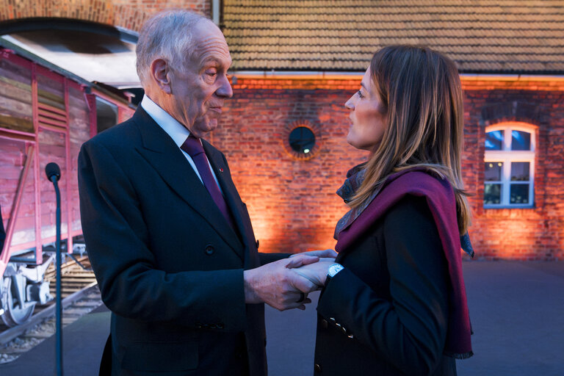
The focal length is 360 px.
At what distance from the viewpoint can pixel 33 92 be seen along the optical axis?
501cm

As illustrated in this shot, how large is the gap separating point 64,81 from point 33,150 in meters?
1.55

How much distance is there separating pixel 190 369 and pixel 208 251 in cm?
43

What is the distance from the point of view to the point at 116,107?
8133 mm

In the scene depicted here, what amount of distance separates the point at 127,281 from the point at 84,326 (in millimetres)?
4474

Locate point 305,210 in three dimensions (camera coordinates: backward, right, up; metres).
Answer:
(-7.80, 0.50, -0.48)

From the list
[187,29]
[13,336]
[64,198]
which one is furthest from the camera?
[64,198]

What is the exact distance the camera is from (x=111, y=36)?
7.14 m

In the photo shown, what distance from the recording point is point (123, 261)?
117cm

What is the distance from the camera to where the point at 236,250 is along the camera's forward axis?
4.60 ft

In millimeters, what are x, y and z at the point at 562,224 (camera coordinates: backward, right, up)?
(-8055, 6213, -806)

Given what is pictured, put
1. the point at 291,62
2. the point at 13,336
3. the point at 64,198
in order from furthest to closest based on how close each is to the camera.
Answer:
1. the point at 291,62
2. the point at 64,198
3. the point at 13,336

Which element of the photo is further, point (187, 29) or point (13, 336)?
point (13, 336)

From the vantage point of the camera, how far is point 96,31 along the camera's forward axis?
6.98 metres

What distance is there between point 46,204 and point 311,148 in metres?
4.91

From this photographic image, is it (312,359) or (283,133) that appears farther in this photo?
(283,133)

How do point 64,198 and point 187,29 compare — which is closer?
point 187,29

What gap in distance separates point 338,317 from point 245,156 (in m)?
6.74

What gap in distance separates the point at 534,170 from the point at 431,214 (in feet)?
28.7

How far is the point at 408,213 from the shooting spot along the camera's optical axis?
1080mm

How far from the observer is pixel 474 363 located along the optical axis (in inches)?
151

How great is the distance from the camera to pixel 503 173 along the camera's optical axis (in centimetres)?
828

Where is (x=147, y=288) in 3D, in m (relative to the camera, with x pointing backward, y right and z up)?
(-1.16, -0.43, -0.32)
